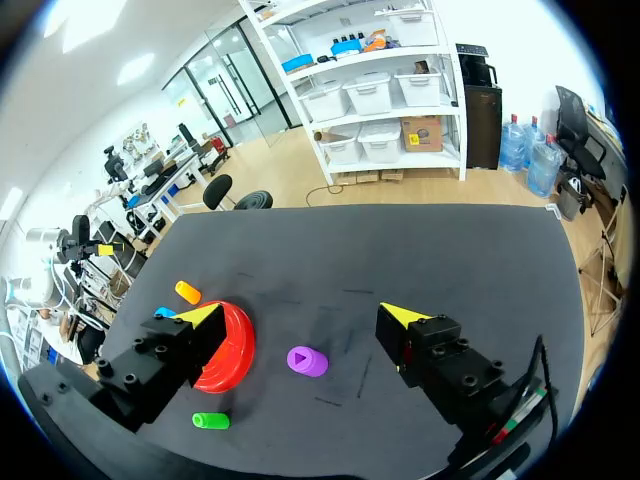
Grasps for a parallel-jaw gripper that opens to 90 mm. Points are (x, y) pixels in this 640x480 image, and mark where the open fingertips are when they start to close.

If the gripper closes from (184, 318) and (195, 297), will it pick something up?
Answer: No

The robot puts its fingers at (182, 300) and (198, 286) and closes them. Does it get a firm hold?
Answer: Yes

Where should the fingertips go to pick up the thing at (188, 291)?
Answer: [[184, 303], [196, 284]]

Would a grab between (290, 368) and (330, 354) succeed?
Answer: Yes

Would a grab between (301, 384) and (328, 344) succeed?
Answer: Yes

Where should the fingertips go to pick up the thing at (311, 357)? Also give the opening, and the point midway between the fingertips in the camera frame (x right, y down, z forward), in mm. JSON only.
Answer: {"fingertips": [[301, 381], [318, 343]], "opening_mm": 54, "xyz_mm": [3, 157, 223]}

